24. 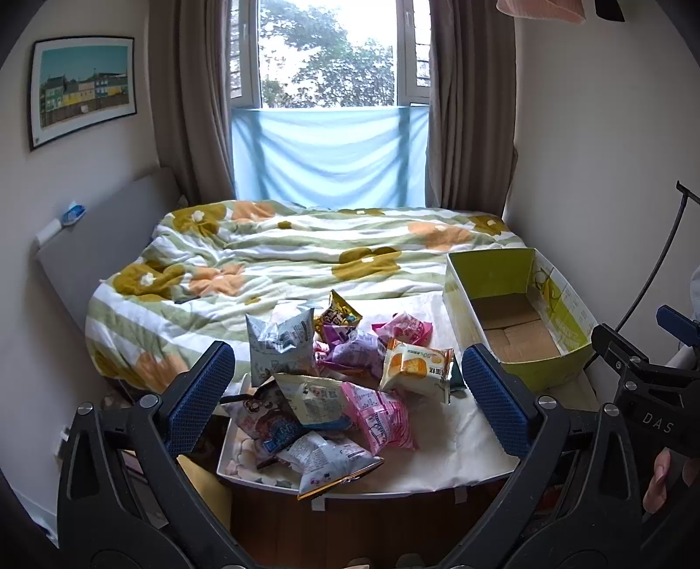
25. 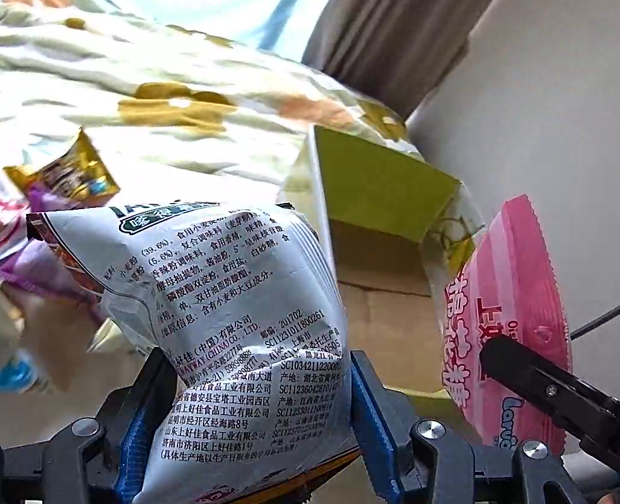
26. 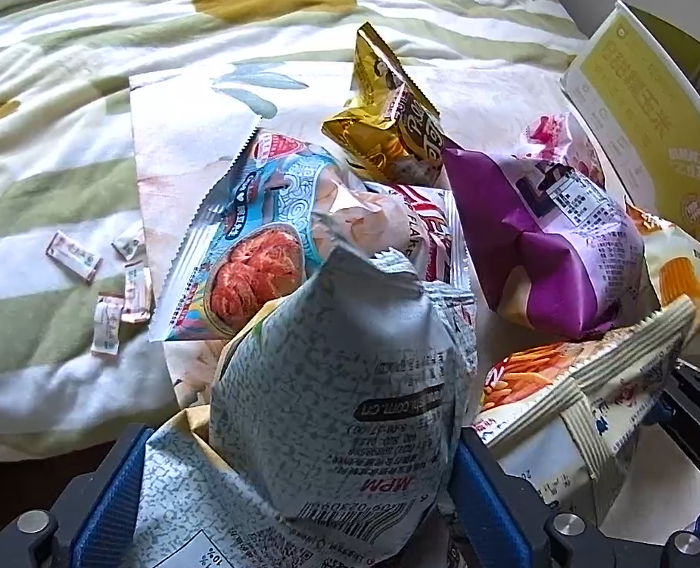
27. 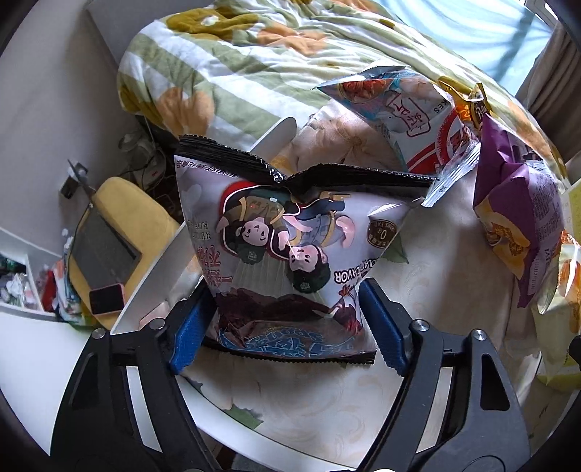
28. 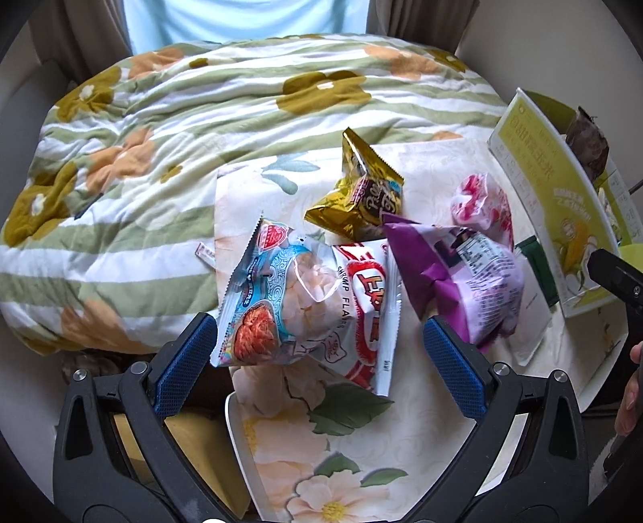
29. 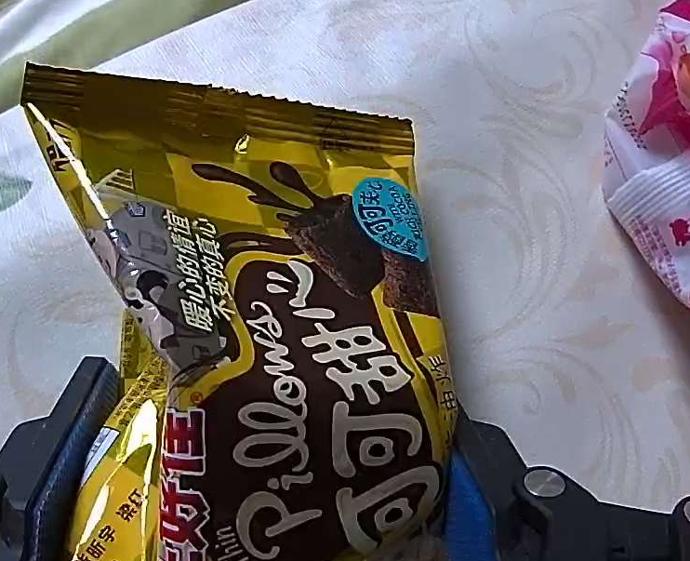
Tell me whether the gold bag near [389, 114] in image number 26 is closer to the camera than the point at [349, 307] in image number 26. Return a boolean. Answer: false
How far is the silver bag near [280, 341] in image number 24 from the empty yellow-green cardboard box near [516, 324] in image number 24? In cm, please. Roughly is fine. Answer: roughly 51 centimeters
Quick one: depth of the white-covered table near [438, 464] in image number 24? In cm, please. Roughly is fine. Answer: Approximately 31 centimeters.
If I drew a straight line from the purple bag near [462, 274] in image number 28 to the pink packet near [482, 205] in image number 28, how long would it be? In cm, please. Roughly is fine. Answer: About 10 centimeters apart.
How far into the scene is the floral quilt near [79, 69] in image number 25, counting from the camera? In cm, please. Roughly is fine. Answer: The camera is 72 centimeters from the floral quilt near [79, 69] in image number 25.
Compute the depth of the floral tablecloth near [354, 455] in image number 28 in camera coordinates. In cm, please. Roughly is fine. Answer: 16 centimeters from the camera.
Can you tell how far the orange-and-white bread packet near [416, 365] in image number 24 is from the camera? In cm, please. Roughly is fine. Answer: Depth: 38 centimeters.
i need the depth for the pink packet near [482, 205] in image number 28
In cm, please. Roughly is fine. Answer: The camera is 20 centimeters from the pink packet near [482, 205] in image number 28.
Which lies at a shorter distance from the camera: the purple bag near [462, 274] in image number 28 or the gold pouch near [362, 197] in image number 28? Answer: the purple bag
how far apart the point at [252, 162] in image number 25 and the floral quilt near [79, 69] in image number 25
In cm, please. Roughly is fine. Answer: Estimated: 51 centimeters.
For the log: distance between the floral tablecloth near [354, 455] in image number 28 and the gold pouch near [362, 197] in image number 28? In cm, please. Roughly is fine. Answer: Close to 22 centimeters.
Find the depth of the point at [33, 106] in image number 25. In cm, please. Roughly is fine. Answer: It's roughly 60 centimeters from the lens.
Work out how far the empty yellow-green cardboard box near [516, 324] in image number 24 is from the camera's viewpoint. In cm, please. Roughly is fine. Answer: The depth is 53 centimeters.
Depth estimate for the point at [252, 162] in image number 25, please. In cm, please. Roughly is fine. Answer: About 81 centimeters from the camera.
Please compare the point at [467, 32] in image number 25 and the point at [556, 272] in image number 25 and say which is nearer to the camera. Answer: The point at [556, 272] in image number 25 is closer.
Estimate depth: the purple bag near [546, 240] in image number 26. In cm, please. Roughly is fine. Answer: The camera is 19 centimeters from the purple bag near [546, 240] in image number 26.
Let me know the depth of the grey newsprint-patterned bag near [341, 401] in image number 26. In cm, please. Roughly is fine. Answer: The grey newsprint-patterned bag near [341, 401] in image number 26 sits about 9 centimeters away.
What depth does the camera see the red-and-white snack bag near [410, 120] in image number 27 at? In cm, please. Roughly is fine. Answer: Maybe 12 centimeters.
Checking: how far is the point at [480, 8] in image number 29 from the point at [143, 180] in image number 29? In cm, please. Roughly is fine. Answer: Around 13 centimeters.
